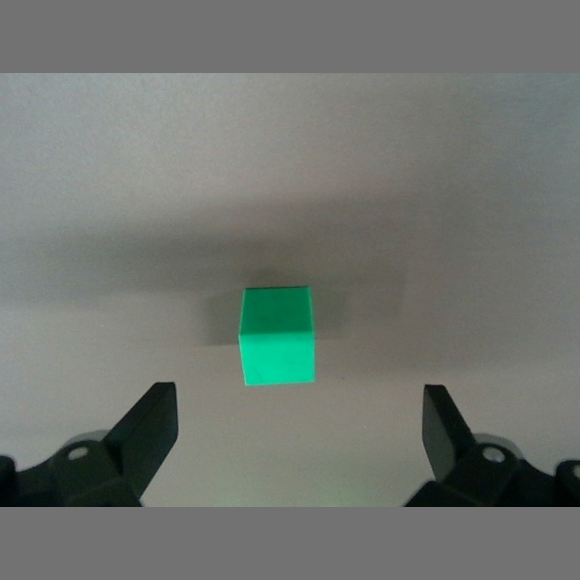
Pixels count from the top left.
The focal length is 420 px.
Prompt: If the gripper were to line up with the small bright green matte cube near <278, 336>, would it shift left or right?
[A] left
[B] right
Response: [A] left

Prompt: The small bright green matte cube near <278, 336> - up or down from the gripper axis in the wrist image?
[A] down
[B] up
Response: [B] up

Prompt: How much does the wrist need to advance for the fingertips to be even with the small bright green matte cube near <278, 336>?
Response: 16 millimeters

